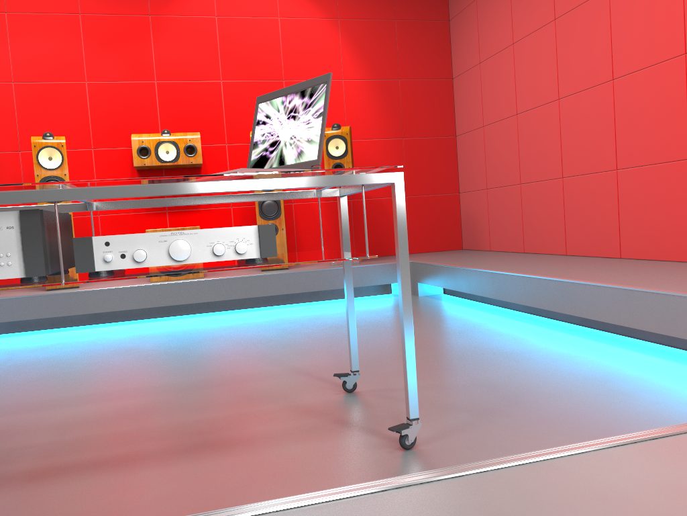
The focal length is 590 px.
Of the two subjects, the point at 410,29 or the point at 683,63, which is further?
the point at 410,29

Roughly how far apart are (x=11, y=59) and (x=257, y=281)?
2453 millimetres

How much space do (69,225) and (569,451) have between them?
1335 millimetres

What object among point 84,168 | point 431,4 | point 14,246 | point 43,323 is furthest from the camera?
point 431,4

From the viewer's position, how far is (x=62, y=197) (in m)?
1.23

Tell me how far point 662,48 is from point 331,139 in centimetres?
238

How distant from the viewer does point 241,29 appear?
187 inches

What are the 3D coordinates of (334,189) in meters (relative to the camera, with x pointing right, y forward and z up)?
(-0.03, 1.92, 0.22)

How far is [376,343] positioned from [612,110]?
1.93m

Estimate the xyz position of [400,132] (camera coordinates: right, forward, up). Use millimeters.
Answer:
(493, 5118, 1082)

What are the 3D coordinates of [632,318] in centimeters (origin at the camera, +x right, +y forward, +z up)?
(107, 220, -22)

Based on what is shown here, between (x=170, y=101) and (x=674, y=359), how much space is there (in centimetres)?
390

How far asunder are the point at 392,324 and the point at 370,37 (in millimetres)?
2851

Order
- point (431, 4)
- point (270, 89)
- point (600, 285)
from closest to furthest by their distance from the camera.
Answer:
1. point (600, 285)
2. point (270, 89)
3. point (431, 4)

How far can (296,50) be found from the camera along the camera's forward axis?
191 inches

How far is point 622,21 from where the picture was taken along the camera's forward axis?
322cm

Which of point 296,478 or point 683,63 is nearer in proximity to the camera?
point 296,478

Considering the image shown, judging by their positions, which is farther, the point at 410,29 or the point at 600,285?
the point at 410,29

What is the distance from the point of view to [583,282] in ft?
8.07

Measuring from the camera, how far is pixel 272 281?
4.09 metres

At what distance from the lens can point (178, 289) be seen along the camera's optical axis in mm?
3933

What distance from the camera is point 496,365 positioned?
219cm

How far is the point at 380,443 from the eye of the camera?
1.51 m
